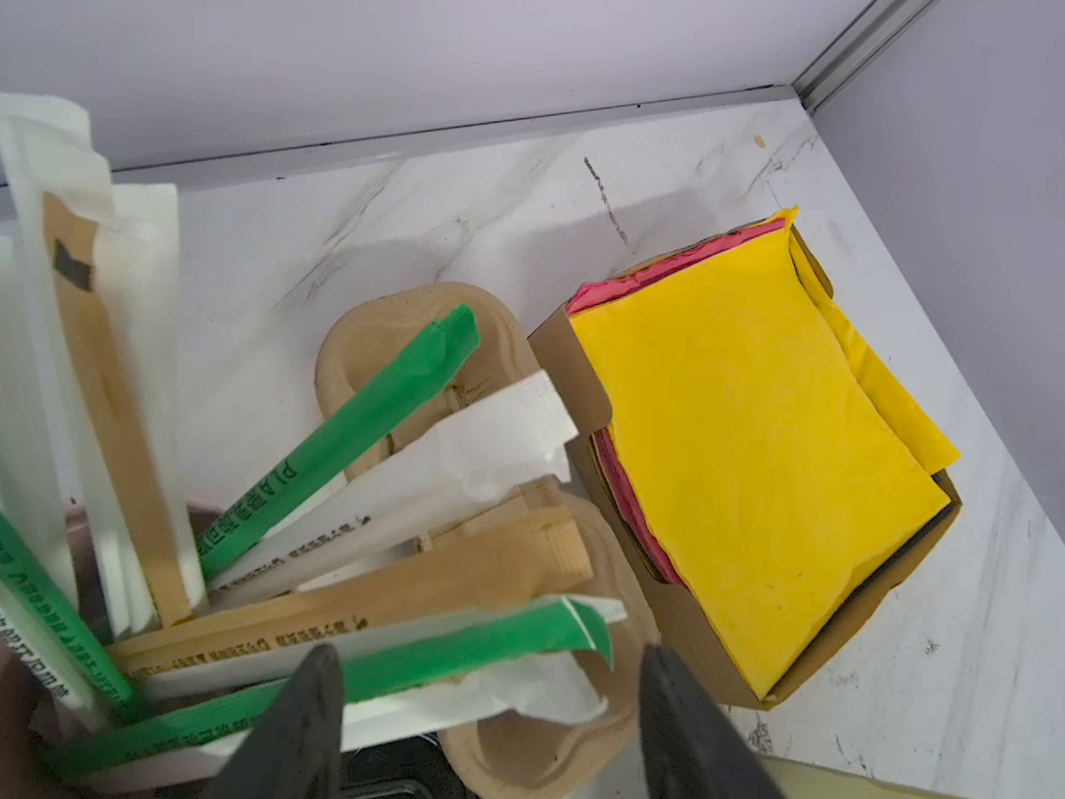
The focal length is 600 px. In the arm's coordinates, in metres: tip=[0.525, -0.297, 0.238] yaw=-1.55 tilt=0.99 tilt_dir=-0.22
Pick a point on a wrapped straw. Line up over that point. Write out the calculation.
Wrapped straw: at (429, 656)
Spot straight below the gripper: (441, 685)
Gap right in the image ~ -0.002 m
Gap up in the image ~ 0.005 m
Image right, in the arm's axes = (cos(yaw), sin(yaw)) = (cos(-1.55), sin(-1.55)) = (0.021, -1.000)
Image up, in the arm's axes = (-sin(yaw), cos(yaw)) = (1.000, 0.021)
Move = gap right * image right + gap up * image up = -0.002 * (0.021, -1.000) + 0.005 * (1.000, 0.021) = (0.005, 0.002) m
Target = tip + move = (0.525, -0.297) + (0.005, 0.002) = (0.530, -0.295) m
Length of the move = sqrt(0.005**2 + 0.002**2) = 0.005 m
Lined up already (within 0.02 m)? 0.005 < 0.02, so yes
